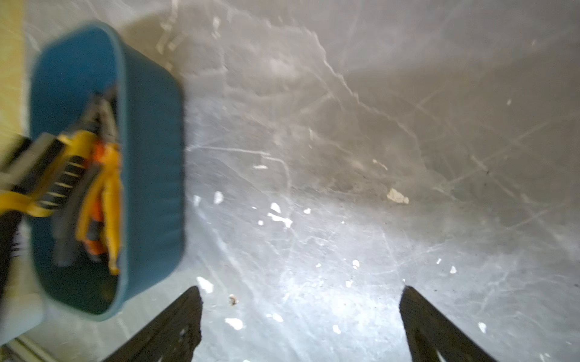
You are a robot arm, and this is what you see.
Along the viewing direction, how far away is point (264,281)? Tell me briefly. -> It's about 195mm away.
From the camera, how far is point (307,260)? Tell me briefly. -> The depth is 180mm.
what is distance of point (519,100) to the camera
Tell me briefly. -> It's 130mm away.
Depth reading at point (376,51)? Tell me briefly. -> About 161mm from the camera.
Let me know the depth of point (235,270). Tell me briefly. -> I'd estimate 206mm.
